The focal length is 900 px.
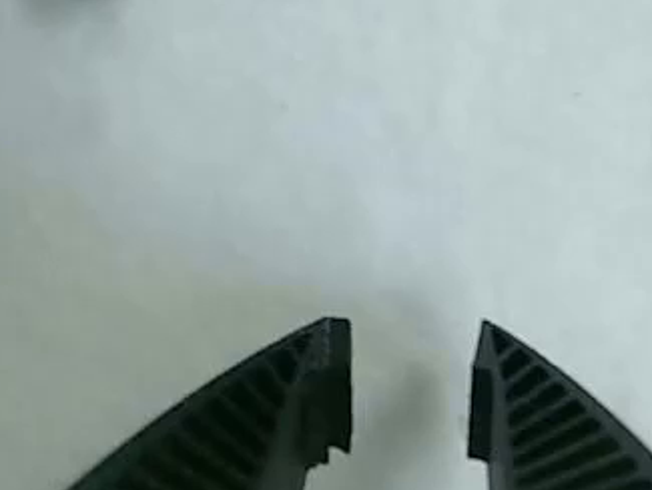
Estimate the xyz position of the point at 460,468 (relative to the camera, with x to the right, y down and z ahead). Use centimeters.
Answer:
(2.0, 3.3, 13.3)

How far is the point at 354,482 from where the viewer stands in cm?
13.4

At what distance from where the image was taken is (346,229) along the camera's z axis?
13.6cm

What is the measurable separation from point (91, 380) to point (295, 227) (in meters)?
0.037

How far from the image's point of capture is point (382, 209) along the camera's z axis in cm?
13.6

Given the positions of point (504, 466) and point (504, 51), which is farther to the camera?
point (504, 51)

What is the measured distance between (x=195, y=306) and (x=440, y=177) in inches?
1.63

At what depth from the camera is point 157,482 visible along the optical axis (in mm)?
99

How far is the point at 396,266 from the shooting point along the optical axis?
0.135 m

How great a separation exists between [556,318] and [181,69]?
0.223 feet

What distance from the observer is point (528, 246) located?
0.134m

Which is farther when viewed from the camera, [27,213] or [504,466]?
[27,213]

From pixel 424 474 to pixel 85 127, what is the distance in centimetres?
7.2

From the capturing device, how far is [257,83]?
0.454 ft

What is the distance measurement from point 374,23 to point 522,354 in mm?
55

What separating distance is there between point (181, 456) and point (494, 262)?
0.056m

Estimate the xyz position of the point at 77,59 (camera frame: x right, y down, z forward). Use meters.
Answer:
(-0.037, -0.028, 0.140)

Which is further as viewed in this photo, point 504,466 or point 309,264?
point 309,264

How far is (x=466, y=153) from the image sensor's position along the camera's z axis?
13.6 centimetres

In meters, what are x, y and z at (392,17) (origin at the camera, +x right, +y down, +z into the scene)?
(0.010, -0.035, 0.137)

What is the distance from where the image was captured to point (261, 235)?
13.7 centimetres
